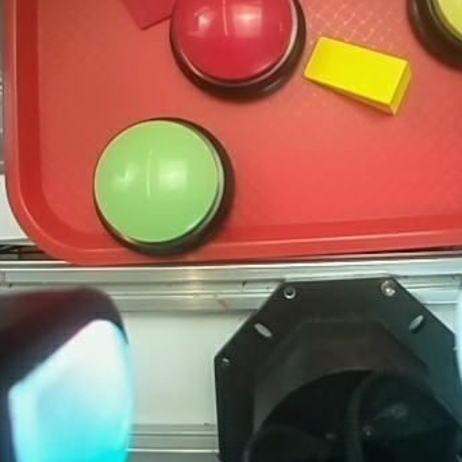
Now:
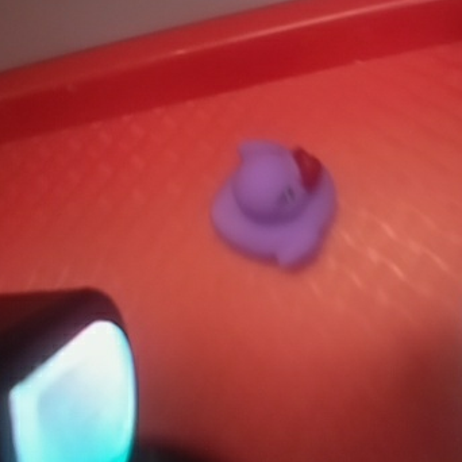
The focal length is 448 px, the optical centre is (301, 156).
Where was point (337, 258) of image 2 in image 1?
out of view
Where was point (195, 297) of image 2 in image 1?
out of view
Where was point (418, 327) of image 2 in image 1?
out of view
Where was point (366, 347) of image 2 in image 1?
out of view
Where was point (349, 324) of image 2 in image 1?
out of view
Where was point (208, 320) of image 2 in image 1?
out of view
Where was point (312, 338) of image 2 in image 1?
out of view
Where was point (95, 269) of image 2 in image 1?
out of view
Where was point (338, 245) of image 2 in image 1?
out of view
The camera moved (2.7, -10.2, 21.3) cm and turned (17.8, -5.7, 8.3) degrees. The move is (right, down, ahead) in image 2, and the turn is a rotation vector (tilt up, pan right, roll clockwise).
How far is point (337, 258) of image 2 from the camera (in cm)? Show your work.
In image 1: out of view, so can't triangulate
Depth ≈ 13.4 cm
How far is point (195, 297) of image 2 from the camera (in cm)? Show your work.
In image 1: out of view, so can't triangulate
Depth ≈ 13.5 cm
